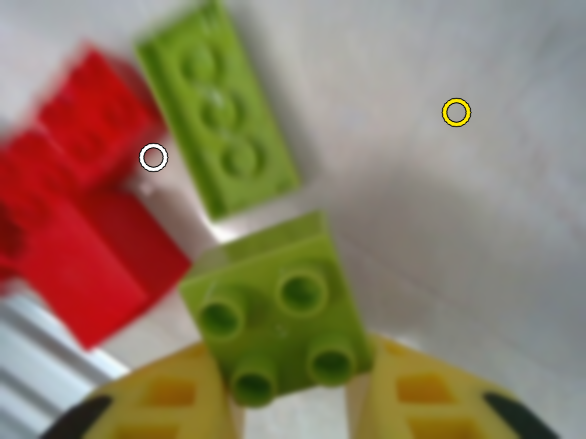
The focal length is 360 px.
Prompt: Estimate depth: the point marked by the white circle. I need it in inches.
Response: 5.2

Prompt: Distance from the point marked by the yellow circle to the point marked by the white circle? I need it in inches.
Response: 4.1

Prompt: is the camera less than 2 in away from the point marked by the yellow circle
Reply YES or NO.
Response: NO

